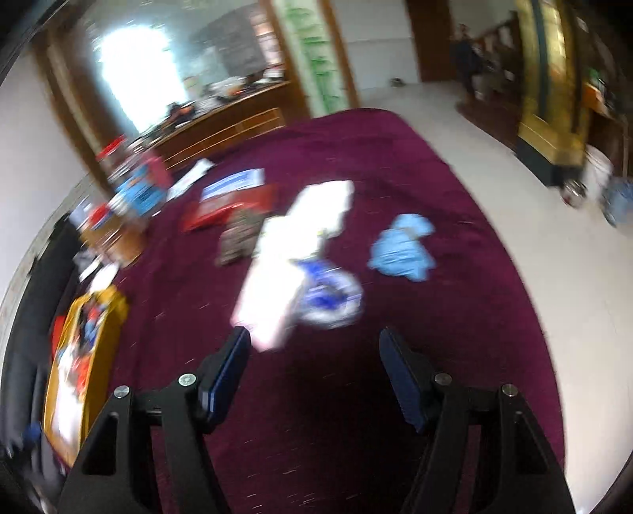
The distance between the lens and pixel 339,259 is 26.8 centimetres.
The distance separating pixel 339,259 and pixel 341,231 is roughly 4.5 centimetres.
Between pixel 140,369 and pixel 485,352, the one that comes first in depth is pixel 485,352.
The distance from the camera to pixel 425,189 is 29.1 centimetres.
Measured point to point, pixel 425,189 and pixel 262,256 are 22.7 centimetres apart.
